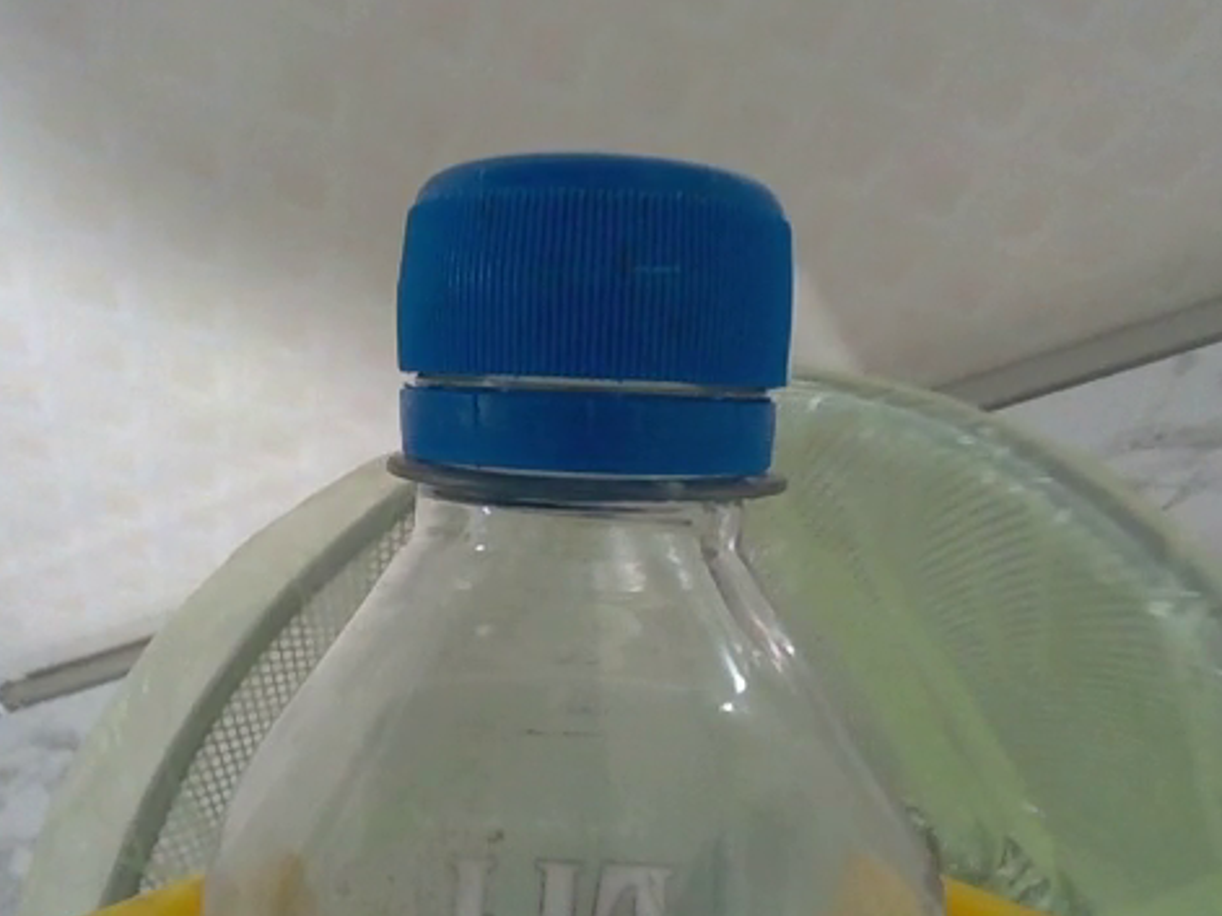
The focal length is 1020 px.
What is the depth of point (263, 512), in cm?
65.4
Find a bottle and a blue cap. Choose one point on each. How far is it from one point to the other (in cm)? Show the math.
Bottle: pixel (566, 867), depth ≈ 6.4 cm
Blue cap: pixel (577, 284), depth ≈ 7.4 cm
Offset across the image ≈ 3.9 cm
Depth offset = 7.4 - 6.4 = 1.0 cm
Straight-line distance = √(offset across the image² + depth offset²) = √(3.9² + 1.0²) = 4.0 cm
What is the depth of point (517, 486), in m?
0.08
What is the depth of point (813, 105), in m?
0.43
